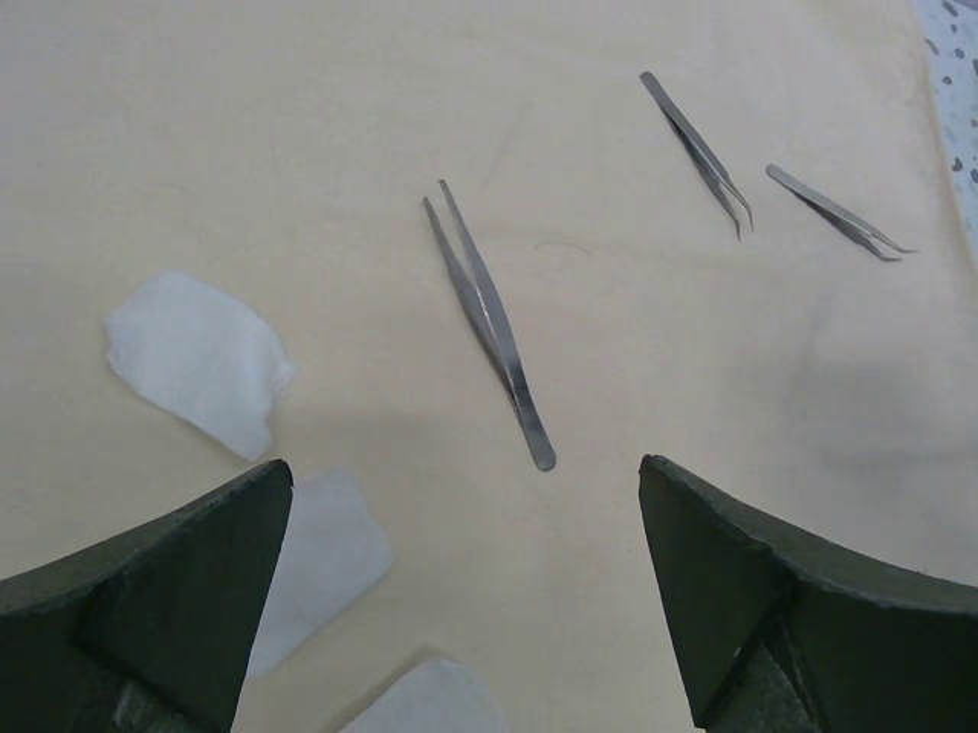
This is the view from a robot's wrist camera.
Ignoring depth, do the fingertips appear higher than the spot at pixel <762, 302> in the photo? no
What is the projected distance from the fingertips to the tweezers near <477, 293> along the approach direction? 12.6 centimetres
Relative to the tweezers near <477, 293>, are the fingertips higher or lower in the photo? lower
